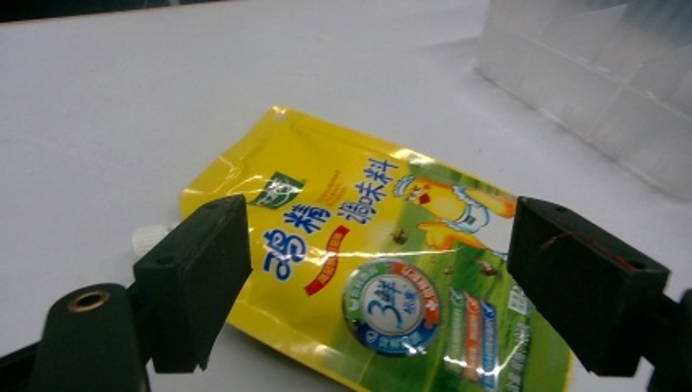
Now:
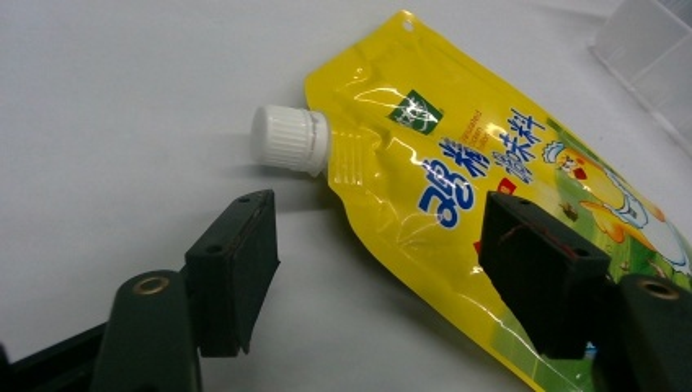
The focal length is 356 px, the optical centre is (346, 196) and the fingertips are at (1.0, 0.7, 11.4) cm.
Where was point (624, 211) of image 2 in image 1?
[460, 221]
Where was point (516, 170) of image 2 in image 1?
[358, 214]
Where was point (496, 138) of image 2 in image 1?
[353, 188]
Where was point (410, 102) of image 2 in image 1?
[273, 182]
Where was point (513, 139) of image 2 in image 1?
[367, 185]
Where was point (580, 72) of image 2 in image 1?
[463, 95]
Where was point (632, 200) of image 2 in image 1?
[476, 207]
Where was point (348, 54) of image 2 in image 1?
[220, 160]
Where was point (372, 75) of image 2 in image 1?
[243, 171]
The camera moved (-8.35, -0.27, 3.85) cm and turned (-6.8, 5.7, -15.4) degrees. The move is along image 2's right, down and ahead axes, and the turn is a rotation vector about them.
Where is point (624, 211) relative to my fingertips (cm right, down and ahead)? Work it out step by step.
In image 1: (460, 221)
Lens distortion: small
Corrected for the turn = (460, 221) rotated by (6.8, -5.7, 15.4) degrees = (417, 203)
Parallax in x = 417 - 624 = -207 px
Pixels from centre = 417 - 346 = 71 px
Depth = (focal length * move right - pixels from centre * move ahead) / parallax = (356 * (-8.35) - 71 * 3.85) / (-207) = (-2972.6 - 273.35) / (-207) = -3245.95 / (-207) = 15.7 cm
Right of the camera = (x - centre x) * depth / focal length = (624 - 346) * 15.7 / 356 = 12.3 cm
Down from the camera = (y - centre y) * depth / focal length = (211 - 196) * 15.7 / 356 = 0.7 cm
From the fingertips = (right, down, depth) - fingertips = (12.3, 0.7, 15.7) - (1.0, 0.7, 11.4) = (11.3, 0.0, 4.3) cm
Between the fingers? no
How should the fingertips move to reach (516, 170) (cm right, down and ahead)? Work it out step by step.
In image 1: (358, 214)
Lens distortion: small
Corrected for the turn = (358, 214) rotated by (6.8, -5.7, 15.4) degrees = (323, 170)
Parallax in x = 323 - 516 = -193 px
Pixels from centre = 323 - 346 = -23 px
Depth = (focal length * move right - pixels from centre * move ahead) / parallax = (356 * (-8.35) - (-23) * 3.85) / (-193) = (-2972.6 - (-88.55)) / (-193) = -2884.05 / (-193) = 14.9 cm
Right of the camera = (x - centre x) * depth / focal length = (516 - 346) * 14.9 / 356 = 7.1 cm
Down from the camera = (y - centre y) * depth / focal length = (170 - 196) * 14.9 / 356 = -1.1 cm
From the fingertips = (right, down, depth) - fingertips = (7.1, -1.1, 14.9) - (1.0, 0.7, 11.4) = (6.1, -1.8, 3.5) cm
Between the fingers? no
